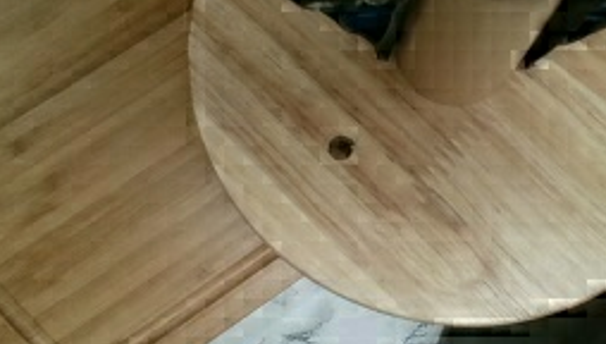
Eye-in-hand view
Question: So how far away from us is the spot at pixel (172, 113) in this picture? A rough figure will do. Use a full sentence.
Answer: Along the camera's viewing axis, the spot at pixel (172, 113) is 35 cm out.

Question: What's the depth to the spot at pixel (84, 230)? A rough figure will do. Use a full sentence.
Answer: The spot at pixel (84, 230) lies at roughly 35 cm from the camera.

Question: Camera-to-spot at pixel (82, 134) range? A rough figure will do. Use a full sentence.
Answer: In camera coordinates, the spot at pixel (82, 134) has a depth of 35 cm.

